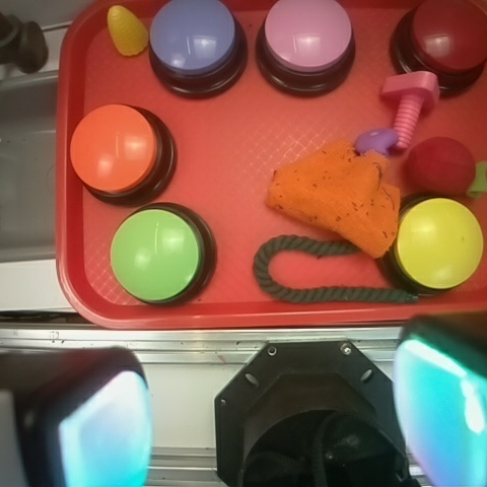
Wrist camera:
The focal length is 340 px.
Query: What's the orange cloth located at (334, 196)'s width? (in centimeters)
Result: 6.6
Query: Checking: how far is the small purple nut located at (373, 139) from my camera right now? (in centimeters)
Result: 26.7
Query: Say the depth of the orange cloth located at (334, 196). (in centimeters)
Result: 25.0
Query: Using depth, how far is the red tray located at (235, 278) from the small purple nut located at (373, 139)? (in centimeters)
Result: 16.2
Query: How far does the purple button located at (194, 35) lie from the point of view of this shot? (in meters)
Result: 0.263
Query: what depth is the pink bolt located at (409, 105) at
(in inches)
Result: 10.7
